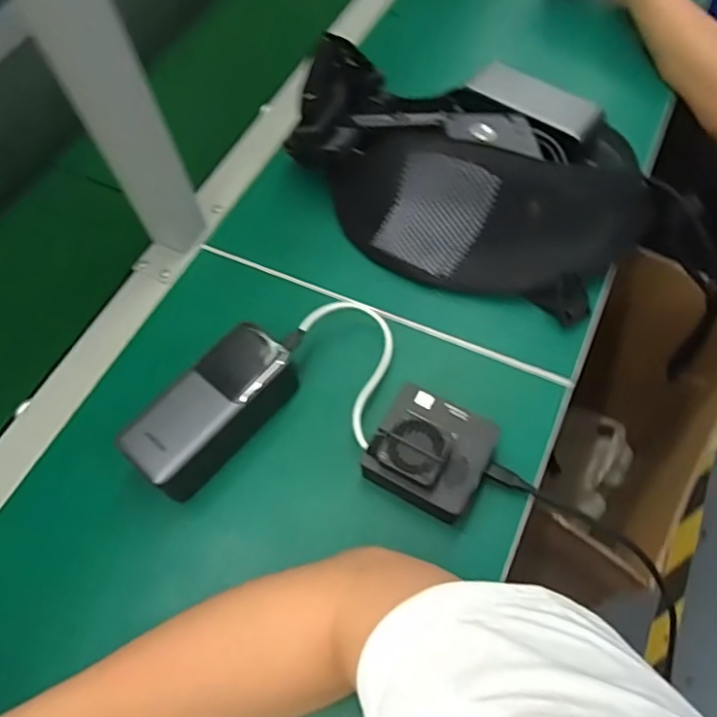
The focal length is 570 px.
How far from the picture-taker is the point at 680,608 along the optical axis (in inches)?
42.30

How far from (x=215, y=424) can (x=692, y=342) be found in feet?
1.882

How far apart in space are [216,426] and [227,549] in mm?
97

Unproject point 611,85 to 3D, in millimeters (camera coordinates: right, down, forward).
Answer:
(274, -295, 622)

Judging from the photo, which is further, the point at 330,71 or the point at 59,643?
the point at 330,71

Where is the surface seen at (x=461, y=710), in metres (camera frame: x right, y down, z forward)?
(0.038, 0.128, 0.208)

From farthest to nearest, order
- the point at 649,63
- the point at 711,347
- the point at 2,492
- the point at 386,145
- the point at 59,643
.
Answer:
the point at 711,347
the point at 649,63
the point at 386,145
the point at 2,492
the point at 59,643

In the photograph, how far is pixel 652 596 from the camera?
105.0cm

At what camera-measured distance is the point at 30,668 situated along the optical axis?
37.7cm

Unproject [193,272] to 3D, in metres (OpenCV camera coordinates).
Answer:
(-0.150, -0.078, 0.522)

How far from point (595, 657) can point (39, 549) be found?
372 mm

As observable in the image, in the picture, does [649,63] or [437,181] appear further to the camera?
[649,63]

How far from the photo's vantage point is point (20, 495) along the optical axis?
0.431m

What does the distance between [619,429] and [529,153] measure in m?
0.658

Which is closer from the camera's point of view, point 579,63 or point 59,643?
point 59,643

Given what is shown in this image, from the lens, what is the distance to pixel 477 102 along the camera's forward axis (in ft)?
1.756

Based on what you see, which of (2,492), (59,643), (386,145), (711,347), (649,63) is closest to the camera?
(59,643)

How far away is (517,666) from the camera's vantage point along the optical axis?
0.705 ft

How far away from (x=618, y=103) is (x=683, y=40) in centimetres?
8.4

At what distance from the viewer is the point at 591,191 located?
508 mm

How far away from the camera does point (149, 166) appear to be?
0.471 meters

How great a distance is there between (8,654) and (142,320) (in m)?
0.264

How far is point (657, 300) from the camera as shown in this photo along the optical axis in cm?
87.5
